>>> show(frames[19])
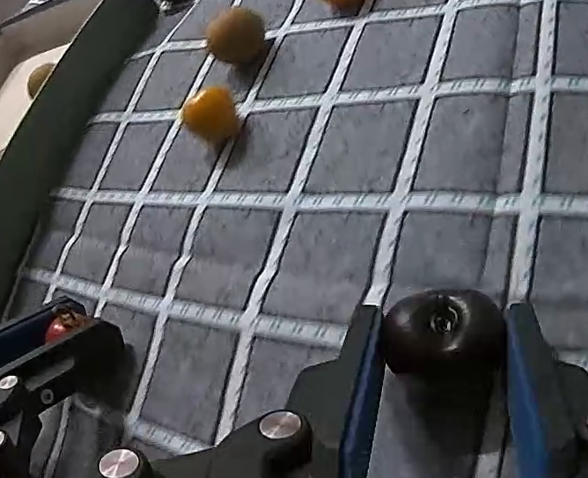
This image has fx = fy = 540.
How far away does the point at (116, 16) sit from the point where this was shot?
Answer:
Seen from the camera, the point at (116, 16) lies at a depth of 28.4cm.
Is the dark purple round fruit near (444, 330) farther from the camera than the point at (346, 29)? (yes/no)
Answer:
No
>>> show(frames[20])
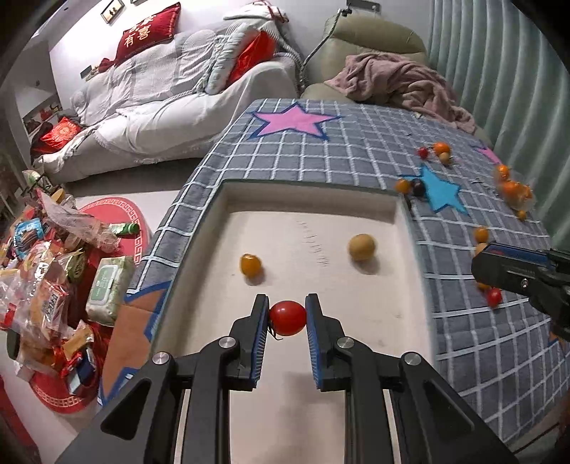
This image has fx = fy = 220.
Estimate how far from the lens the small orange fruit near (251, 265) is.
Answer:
The distance from the camera to the small orange fruit near (251, 265) is 19.1cm.
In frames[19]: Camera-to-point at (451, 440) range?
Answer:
The distance from the camera to the point at (451, 440) is 11.8cm.
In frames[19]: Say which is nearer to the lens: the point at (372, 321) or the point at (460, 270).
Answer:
Between the point at (372, 321) and the point at (460, 270), the one that comes first in depth is the point at (372, 321).
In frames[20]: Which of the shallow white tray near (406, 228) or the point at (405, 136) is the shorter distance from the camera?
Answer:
In the comparison between the shallow white tray near (406, 228) and the point at (405, 136), the closer to the camera is the shallow white tray near (406, 228).
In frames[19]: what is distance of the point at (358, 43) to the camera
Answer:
The point at (358, 43) is at a depth of 20.1cm.
